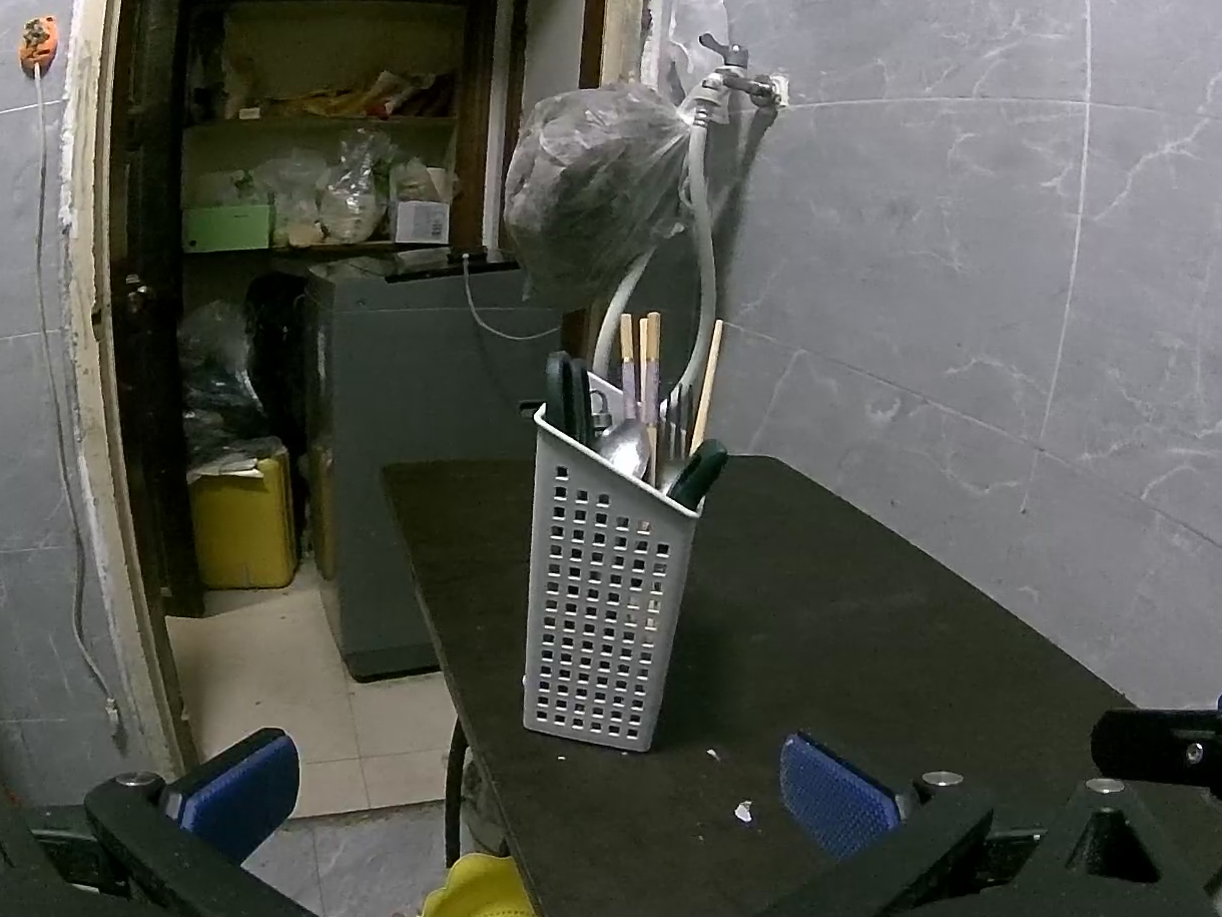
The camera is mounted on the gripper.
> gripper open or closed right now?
The gripper is open.
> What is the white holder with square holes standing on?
It's standing on the dark table.
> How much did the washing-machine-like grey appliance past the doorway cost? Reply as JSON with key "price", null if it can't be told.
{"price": null}
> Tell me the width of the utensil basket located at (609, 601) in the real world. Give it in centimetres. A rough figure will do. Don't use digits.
Seven centimetres
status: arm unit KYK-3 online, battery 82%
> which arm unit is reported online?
Unit KYK-3
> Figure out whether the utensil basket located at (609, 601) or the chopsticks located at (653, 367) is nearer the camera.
The utensil basket
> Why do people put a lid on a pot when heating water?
A lid keeps the heat and steam in, so the water boils sooner.
